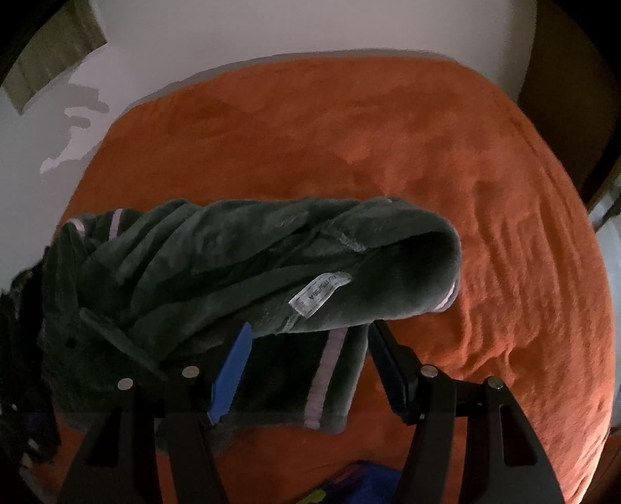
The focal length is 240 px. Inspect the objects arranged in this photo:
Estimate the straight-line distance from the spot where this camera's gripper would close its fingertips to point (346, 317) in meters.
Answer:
0.09

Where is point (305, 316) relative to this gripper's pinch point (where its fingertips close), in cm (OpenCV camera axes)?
(-0.3, 1.0, 7.4)

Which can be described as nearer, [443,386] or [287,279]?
[443,386]

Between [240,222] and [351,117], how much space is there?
1.069 feet

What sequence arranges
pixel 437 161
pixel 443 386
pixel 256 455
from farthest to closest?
pixel 437 161 → pixel 256 455 → pixel 443 386

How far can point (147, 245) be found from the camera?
0.26 meters

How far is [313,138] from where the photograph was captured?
0.39 meters

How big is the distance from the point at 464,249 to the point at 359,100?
15.19 inches

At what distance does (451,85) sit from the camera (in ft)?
1.45

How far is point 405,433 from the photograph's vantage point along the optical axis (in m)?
0.21

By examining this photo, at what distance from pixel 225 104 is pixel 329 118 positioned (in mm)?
287

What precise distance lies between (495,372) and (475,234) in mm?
198

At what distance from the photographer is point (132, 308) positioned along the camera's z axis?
239 millimetres

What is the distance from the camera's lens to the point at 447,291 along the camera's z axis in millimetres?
213

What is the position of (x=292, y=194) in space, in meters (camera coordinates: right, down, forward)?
(-0.023, -0.099, 0.338)

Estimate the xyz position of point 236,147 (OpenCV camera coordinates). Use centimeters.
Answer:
(-13.3, -21.4, 39.6)

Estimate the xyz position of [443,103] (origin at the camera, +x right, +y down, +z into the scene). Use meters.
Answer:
(0.317, -0.373, 0.403)

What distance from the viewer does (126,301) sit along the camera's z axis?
0.818 ft

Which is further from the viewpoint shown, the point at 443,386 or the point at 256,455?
the point at 256,455

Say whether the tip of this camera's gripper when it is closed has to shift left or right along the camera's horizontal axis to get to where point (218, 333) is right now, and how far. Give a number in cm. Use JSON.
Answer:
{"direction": "left", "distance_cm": 8.8}

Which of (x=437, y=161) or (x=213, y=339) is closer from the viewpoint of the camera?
(x=213, y=339)

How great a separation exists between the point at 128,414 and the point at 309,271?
0.20 metres

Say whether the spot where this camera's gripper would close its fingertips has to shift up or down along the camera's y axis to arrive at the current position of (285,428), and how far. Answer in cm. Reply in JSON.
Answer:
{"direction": "down", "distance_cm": 15.1}

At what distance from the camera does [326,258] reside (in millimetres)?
236

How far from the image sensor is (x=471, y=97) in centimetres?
41.3

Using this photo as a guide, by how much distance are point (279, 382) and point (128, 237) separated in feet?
0.92

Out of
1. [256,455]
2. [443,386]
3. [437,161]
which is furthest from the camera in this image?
[437,161]
